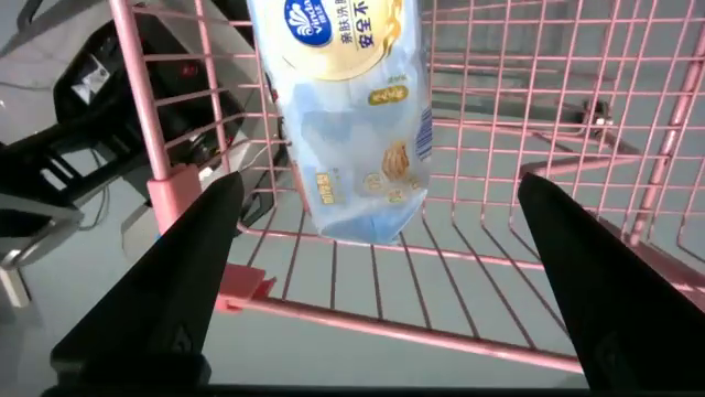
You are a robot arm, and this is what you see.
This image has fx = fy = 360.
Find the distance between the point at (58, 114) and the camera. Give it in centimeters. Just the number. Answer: 83.2
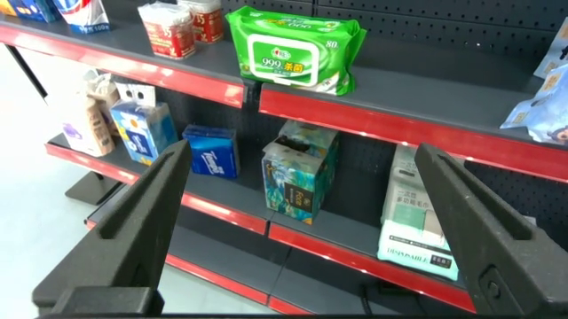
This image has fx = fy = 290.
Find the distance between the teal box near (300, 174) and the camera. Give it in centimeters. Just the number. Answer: 64.8
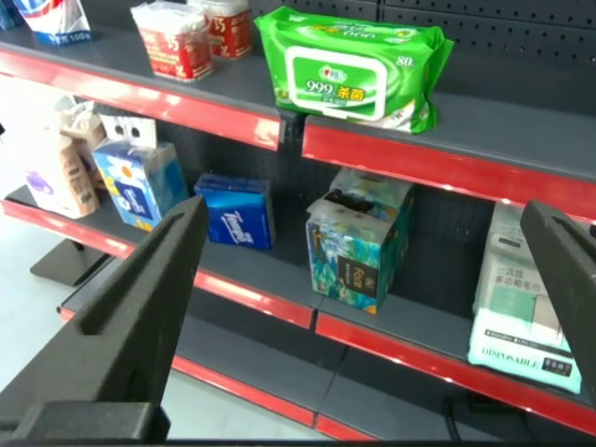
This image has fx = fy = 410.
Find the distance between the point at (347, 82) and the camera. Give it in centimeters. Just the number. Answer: 44.1
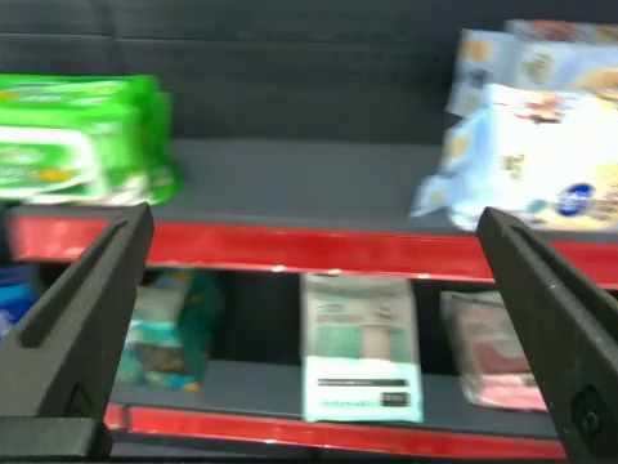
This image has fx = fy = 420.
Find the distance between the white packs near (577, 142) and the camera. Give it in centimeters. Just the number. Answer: 30.1
